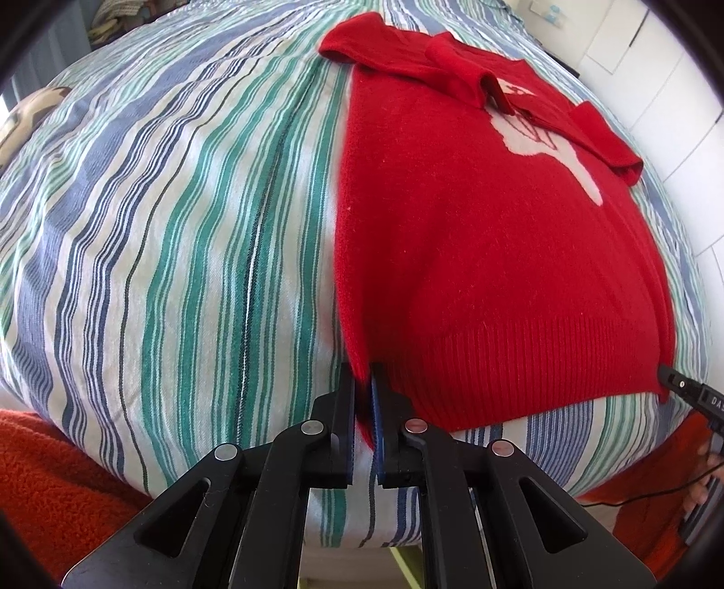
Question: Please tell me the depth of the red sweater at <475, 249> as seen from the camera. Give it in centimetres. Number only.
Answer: 12.2

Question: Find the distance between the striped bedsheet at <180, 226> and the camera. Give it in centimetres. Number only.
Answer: 11.1

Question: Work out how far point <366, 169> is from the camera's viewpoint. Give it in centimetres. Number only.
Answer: 13.1

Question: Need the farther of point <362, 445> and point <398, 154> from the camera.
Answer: point <398, 154>

